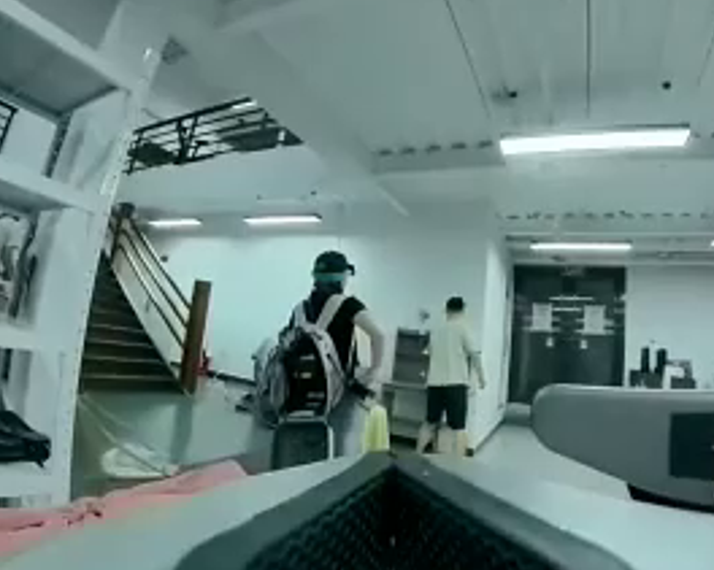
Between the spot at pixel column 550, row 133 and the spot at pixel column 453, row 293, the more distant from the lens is the spot at pixel column 453, row 293.
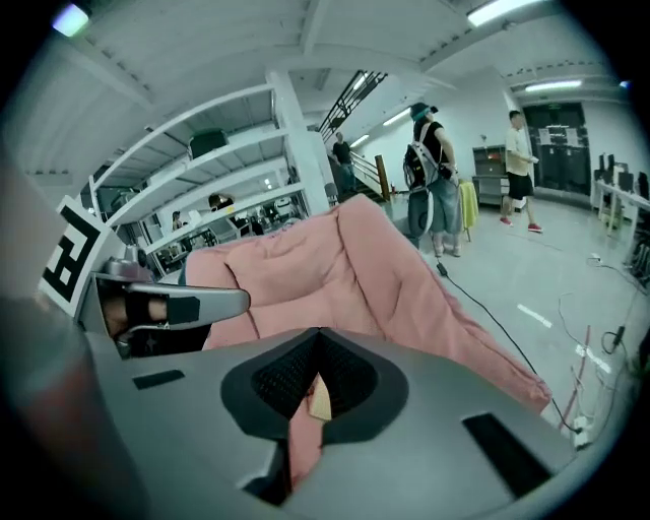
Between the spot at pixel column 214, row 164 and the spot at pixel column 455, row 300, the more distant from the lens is the spot at pixel column 214, row 164.
